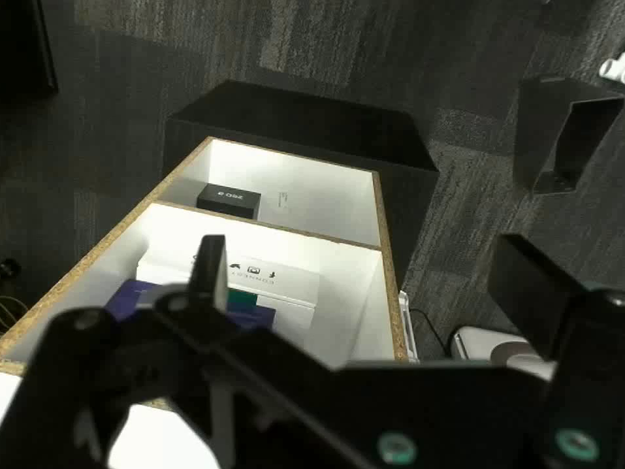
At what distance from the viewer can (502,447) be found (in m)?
0.078

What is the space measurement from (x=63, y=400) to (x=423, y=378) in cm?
6.5

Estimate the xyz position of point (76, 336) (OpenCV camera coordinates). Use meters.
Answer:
(-0.049, 0.021, 0.096)

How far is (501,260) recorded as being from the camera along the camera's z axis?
16.2 cm

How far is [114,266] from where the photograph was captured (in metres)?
0.363

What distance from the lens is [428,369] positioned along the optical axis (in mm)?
96

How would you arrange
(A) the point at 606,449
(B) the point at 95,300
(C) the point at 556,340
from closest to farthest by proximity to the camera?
(A) the point at 606,449, (C) the point at 556,340, (B) the point at 95,300

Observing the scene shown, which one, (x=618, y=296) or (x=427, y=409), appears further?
(x=618, y=296)

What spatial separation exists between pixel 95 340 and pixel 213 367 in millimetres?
25

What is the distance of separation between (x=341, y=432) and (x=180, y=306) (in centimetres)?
5.4

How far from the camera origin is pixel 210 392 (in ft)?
0.326

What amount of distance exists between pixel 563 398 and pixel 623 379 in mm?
17

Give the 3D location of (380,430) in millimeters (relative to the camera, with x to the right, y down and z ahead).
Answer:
(10, 28, 69)

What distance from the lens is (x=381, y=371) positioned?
95mm

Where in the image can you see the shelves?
[390,300]

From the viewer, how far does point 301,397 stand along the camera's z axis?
77mm

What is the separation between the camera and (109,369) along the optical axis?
0.091 meters

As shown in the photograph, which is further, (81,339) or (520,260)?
(520,260)
